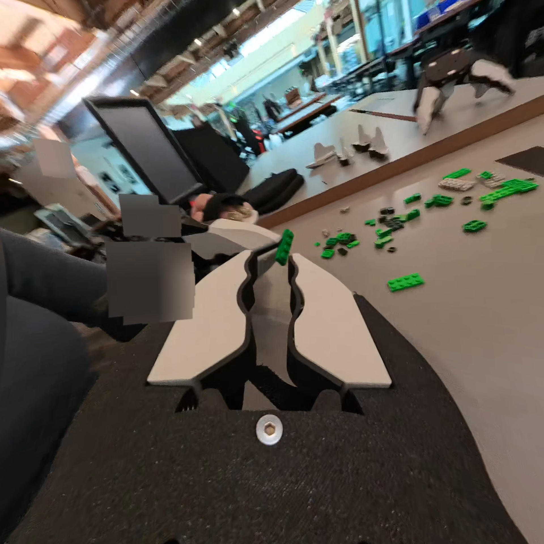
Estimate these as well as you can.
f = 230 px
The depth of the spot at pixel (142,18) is 329.7 centimeters.
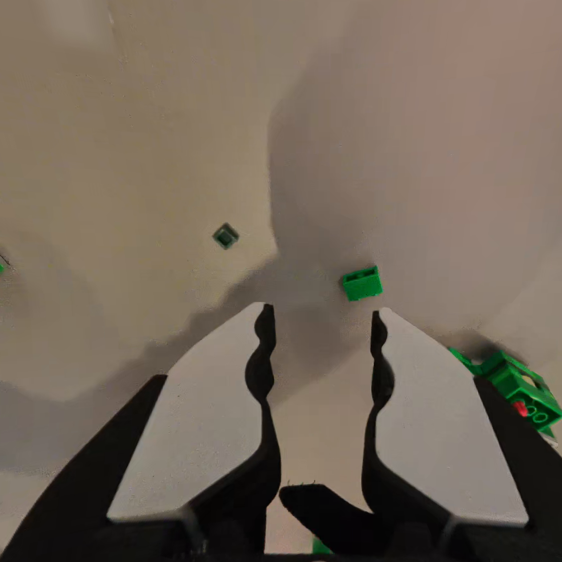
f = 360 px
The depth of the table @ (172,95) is 14.1 centimeters.
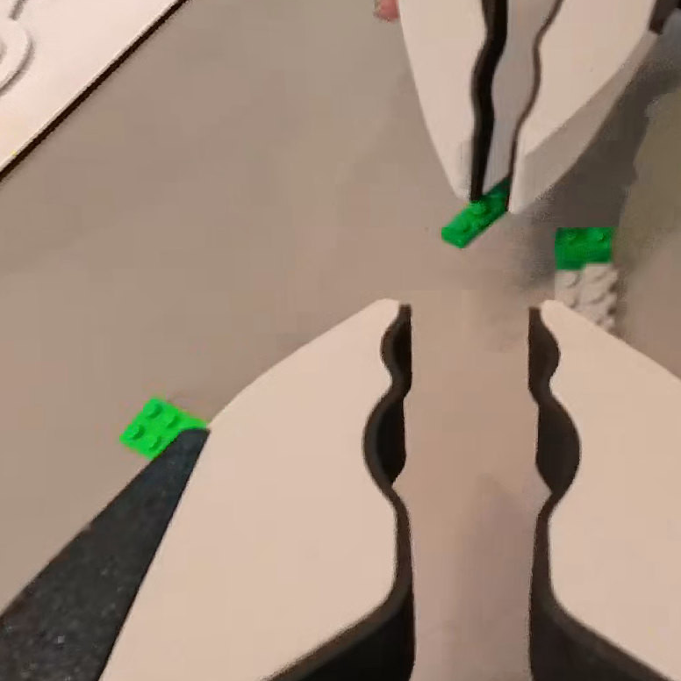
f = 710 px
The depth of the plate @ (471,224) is 19.0 centimeters.
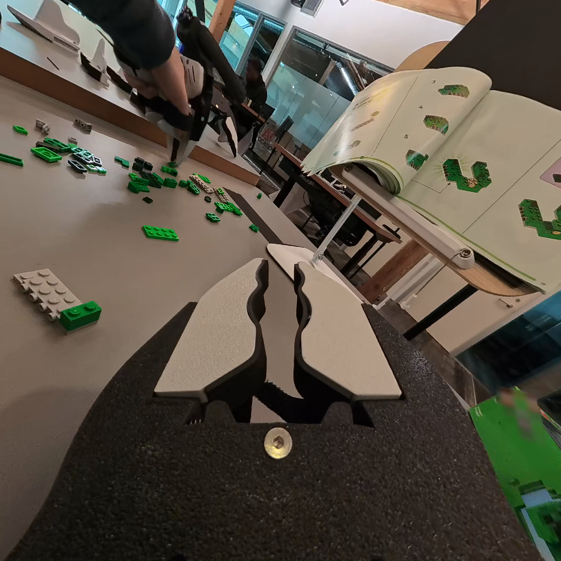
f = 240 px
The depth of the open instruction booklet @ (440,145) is 29.2 centimeters.
